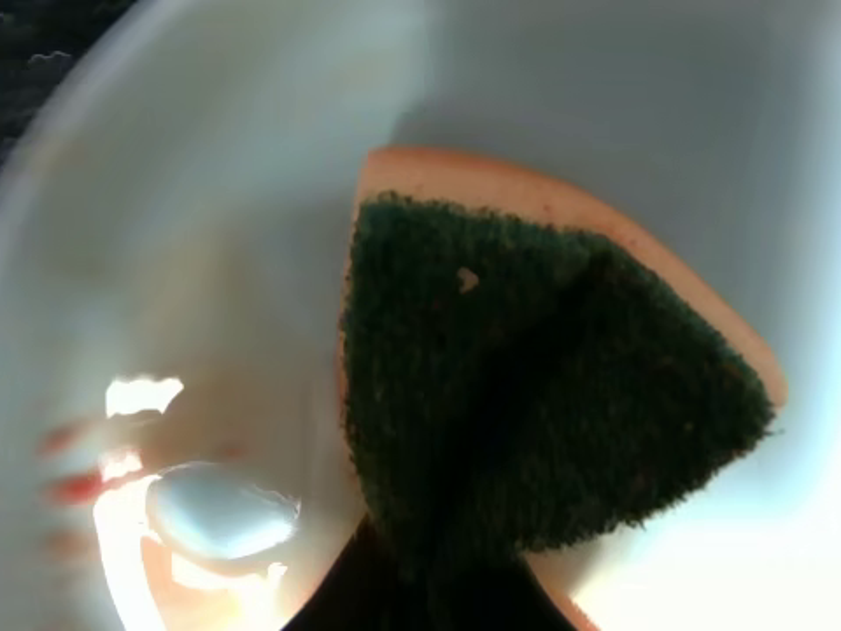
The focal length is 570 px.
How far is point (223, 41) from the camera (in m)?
0.083
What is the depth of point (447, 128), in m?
0.095
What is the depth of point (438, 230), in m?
0.095
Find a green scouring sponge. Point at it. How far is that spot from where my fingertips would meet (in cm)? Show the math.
Where the fingertips would meet: at (423, 518), depth: about 9.5 cm
Green scouring sponge: at (561, 382), depth: about 10.3 cm
Ahead = object depth - fingertip depth = 10.3 - 9.5 = 0.8 cm
Right of the fingertips: about 2.5 cm
Down from the fingertips: about -2.2 cm
Total distance = sqrt(ahead^2 + right^2 + down^2) = sqrt(0.8^2 + 2.5^2 + (-2.2)^2) = 3.4 cm
